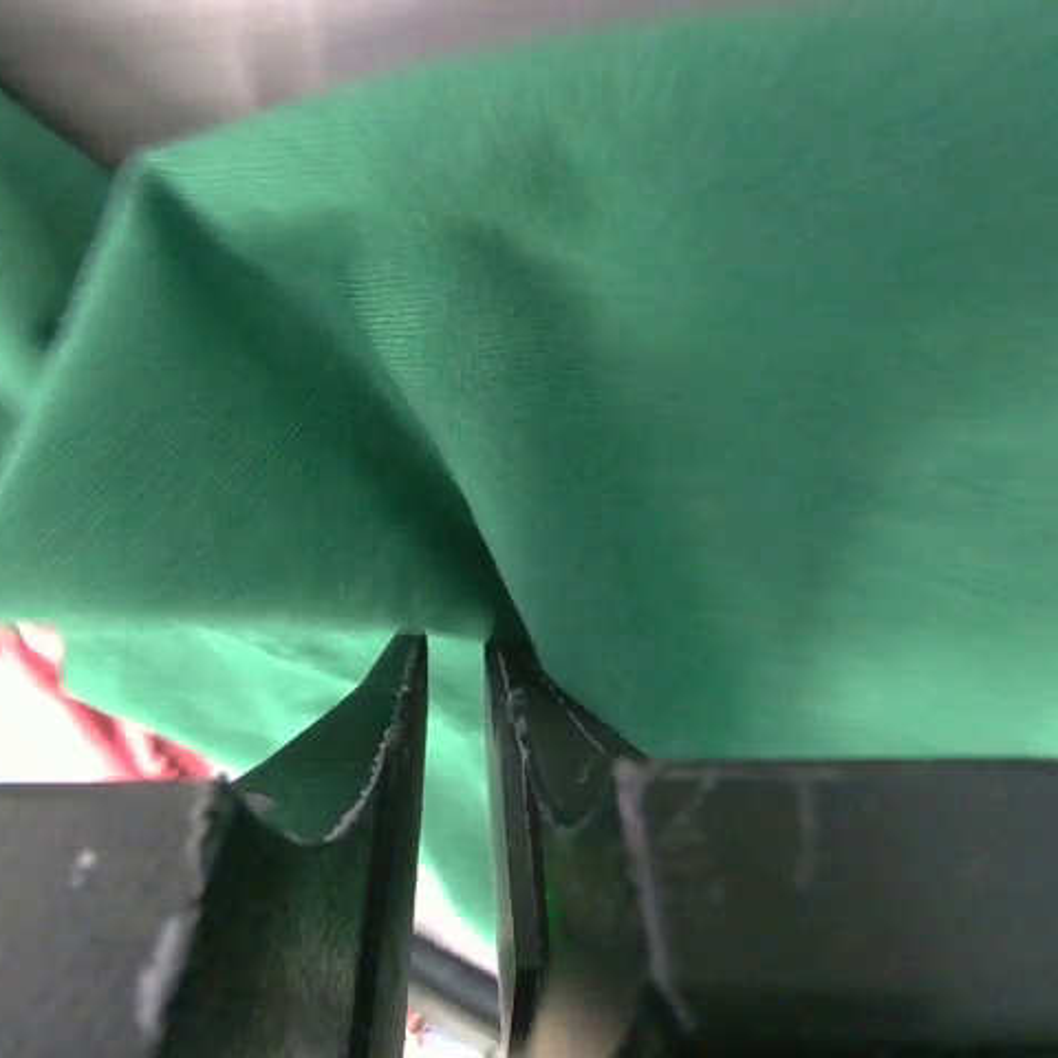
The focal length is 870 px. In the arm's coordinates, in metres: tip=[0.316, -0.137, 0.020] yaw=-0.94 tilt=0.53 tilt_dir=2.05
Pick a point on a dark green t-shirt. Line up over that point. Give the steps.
Dark green t-shirt: pixel (765, 331)
Where the gripper would land: (460, 639)
Error right in the image ≈ 0.035 m
Error up in the image ≈ 0.070 m
Image right, in the arm's axes = (cos(yaw), sin(yaw)) = (cos(-0.94), sin(-0.94)) = (0.590, -0.808)
Image up, in the arm's axes = (-sin(yaw), cos(yaw)) = (0.808, 0.590)
Move = error right * image right + error up * image up = 0.035 * (0.590, -0.808) + 0.070 * (0.808, 0.590) = (0.077, 0.013) m
Goal = tip + move = (0.316, -0.137) + (0.077, 0.013) = (0.393, -0.124) m
Length of the move = sqrt(0.077^2 + 0.013^2) = 0.078 m
Lined up before moving (within 0.02 m)? 0.078 >= 0.02, so no
